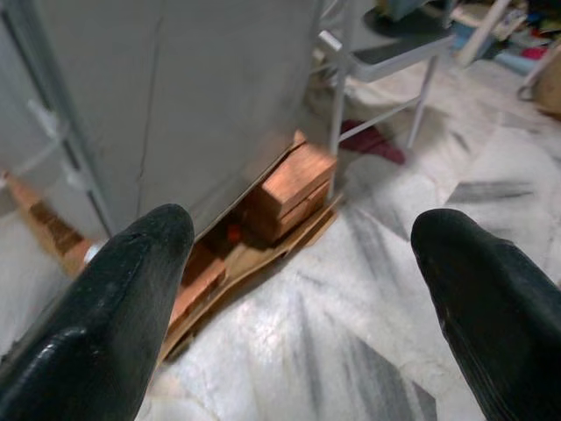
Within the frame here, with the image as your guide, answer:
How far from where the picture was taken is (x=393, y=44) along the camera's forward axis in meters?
0.813

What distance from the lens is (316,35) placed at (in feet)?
2.047

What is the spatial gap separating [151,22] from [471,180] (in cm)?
113.7

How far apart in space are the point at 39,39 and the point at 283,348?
701mm

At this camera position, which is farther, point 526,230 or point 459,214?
point 526,230

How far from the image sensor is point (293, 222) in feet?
2.792

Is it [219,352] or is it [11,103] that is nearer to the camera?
[11,103]

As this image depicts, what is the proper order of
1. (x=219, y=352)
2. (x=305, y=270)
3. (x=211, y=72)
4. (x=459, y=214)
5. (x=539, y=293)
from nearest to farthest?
(x=539, y=293) → (x=459, y=214) → (x=211, y=72) → (x=219, y=352) → (x=305, y=270)

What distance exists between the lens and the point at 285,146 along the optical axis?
780 mm

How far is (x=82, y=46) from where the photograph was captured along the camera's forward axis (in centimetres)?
26.9

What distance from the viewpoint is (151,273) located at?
0.072 meters

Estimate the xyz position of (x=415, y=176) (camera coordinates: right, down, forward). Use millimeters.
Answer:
(435, -97, 1124)

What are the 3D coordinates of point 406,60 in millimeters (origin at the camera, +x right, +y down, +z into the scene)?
(300, -347, 826)

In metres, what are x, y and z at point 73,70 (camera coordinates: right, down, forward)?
(-0.165, -0.108, 0.276)

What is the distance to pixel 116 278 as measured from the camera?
0.204 ft

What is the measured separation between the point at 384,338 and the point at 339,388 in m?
0.160

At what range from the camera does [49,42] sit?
0.822ft

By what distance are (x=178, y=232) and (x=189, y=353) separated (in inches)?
28.72

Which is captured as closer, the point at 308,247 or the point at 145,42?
the point at 145,42

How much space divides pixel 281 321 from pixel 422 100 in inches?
30.72

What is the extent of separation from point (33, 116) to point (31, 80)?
0.205ft

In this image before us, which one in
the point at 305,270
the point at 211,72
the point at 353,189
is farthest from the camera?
the point at 353,189

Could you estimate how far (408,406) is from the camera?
740 mm
